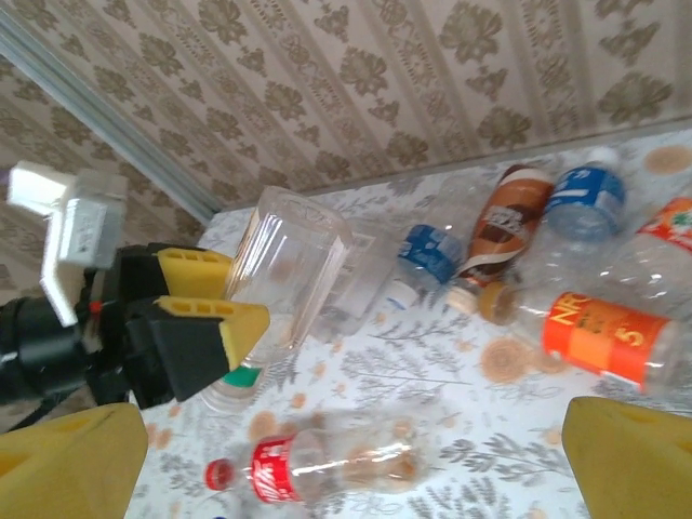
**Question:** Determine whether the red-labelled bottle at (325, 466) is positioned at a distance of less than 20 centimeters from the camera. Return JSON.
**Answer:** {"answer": false}

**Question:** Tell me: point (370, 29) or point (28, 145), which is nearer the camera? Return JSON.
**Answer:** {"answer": "point (370, 29)"}

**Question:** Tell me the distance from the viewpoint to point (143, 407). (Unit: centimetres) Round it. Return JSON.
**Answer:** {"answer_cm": 23}

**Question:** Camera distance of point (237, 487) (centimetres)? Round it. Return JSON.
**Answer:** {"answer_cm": 46}

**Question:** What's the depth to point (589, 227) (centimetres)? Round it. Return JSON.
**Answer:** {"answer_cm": 39}

